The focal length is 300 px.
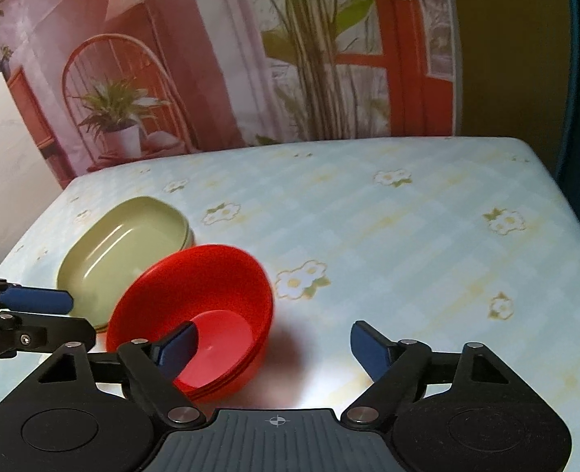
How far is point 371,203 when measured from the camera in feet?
1.004

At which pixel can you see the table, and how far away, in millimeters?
[390,230], 272 millimeters

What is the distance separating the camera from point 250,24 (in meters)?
0.404

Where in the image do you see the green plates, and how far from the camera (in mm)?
(121, 250), 297 mm

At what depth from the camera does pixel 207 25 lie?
1.374ft

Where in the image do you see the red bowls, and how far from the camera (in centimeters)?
[195,311], 19.7 centimeters

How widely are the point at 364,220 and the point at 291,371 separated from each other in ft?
0.525

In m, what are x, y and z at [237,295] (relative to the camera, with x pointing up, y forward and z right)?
(-0.037, 0.187, -0.033)

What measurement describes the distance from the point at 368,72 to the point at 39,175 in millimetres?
1249

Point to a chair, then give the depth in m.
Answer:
[125,103], 0.579 m

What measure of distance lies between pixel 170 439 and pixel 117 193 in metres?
0.540

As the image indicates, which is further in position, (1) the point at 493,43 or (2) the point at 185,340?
(1) the point at 493,43

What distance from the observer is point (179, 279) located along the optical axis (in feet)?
0.624

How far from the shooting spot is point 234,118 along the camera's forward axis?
55.0 cm

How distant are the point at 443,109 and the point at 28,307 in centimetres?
54.1

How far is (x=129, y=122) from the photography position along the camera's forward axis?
2.023ft

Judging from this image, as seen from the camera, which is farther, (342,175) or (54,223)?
(54,223)

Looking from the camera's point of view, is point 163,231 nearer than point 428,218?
No

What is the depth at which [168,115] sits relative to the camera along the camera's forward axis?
22.86 inches

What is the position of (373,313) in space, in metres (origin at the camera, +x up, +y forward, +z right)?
(-0.056, 0.213, 0.062)

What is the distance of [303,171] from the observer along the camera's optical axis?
1.260 ft
